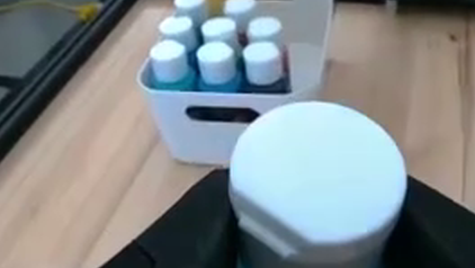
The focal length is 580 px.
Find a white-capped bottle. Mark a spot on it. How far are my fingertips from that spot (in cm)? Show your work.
Where the fingertips would meet: pixel (310, 202), depth ~ 11.0 cm
White-capped bottle: pixel (173, 76), depth ~ 43.8 cm
Ahead = object depth - fingertip depth = 43.8 - 11.0 = 32.8 cm
Right of the fingertips ~ -7.2 cm
Down from the fingertips ~ -3.7 cm
Straight-line distance = sqrt(ahead**2 + right**2 + down**2) = sqrt(32.8**2 + (-7.2)**2 + (-3.7)**2) = 33.8 cm
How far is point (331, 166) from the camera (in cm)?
8.8
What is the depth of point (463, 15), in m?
0.623
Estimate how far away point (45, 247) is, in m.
0.433
